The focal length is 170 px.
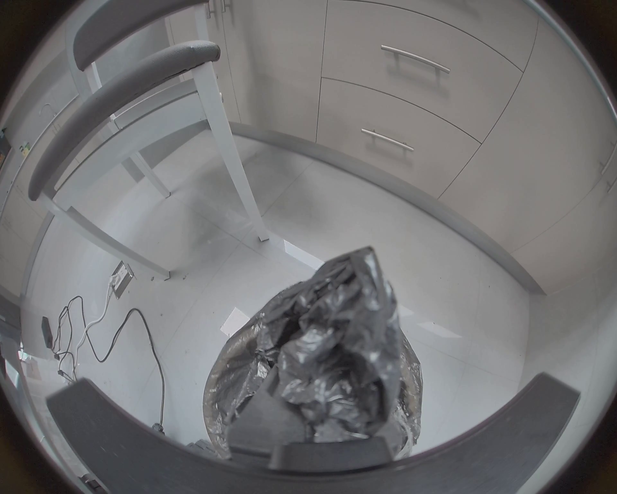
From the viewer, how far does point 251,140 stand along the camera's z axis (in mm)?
729

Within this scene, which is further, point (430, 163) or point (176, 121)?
point (430, 163)

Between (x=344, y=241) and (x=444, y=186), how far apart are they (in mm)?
358

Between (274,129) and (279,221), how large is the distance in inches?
15.25

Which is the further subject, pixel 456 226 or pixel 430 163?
pixel 456 226

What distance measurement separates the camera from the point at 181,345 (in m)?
0.336

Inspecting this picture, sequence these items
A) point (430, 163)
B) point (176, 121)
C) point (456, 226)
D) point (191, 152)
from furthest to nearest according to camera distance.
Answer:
point (191, 152), point (456, 226), point (430, 163), point (176, 121)

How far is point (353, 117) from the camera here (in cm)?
39.5

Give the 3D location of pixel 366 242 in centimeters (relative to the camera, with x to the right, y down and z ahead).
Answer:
(18.0, -1.7, 49.4)

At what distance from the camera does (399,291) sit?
0.431 metres

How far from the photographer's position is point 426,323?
15.24 inches

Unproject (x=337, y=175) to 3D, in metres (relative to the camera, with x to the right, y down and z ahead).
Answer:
(0.117, -0.284, 0.623)

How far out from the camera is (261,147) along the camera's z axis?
700mm

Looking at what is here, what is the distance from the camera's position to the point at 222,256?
454 millimetres

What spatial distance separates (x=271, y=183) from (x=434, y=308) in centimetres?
68.6

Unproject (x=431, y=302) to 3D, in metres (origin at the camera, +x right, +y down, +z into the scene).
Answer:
(0.368, 0.165, 0.414)

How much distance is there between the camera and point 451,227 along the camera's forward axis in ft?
1.751

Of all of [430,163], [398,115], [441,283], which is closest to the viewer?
[398,115]

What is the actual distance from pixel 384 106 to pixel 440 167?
22.9 cm

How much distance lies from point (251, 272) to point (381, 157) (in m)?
0.517

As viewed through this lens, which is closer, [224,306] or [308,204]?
[224,306]

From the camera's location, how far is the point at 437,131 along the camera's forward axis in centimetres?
29.9

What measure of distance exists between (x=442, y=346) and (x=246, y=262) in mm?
624
